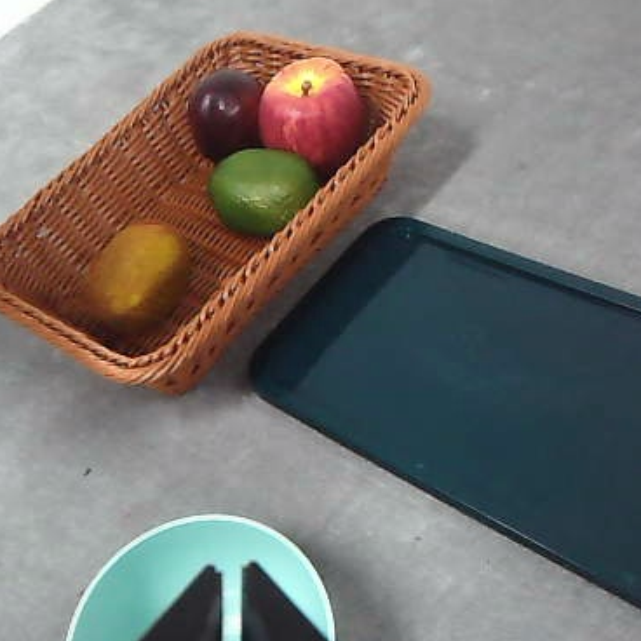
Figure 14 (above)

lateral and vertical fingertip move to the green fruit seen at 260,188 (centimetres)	2 right, 2 up
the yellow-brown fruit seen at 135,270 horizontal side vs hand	left
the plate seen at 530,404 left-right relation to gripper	right
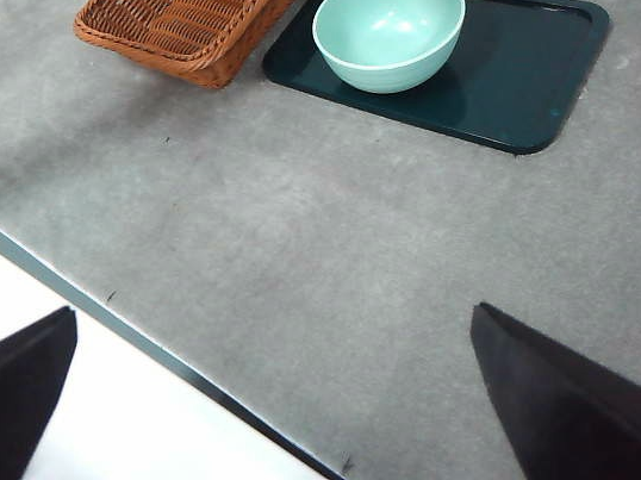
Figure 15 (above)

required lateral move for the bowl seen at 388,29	right
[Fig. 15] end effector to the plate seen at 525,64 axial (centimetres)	34
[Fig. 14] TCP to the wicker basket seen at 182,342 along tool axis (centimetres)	31
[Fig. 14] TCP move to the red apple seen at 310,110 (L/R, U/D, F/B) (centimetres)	5 right, 6 up, 42 forward
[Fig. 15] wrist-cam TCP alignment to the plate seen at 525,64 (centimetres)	20 right, 1 up
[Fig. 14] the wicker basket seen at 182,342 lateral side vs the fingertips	left
